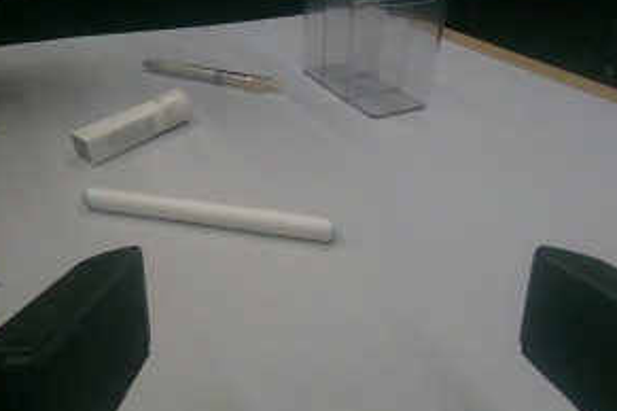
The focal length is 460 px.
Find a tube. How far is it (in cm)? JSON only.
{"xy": [130, 123], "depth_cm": 31.9}
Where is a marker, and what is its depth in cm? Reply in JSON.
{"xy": [208, 215], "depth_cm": 25.4}
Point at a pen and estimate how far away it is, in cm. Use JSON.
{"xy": [210, 73], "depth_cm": 42.9}
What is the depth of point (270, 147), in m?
0.33
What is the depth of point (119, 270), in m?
0.08
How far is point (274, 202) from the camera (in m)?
0.28
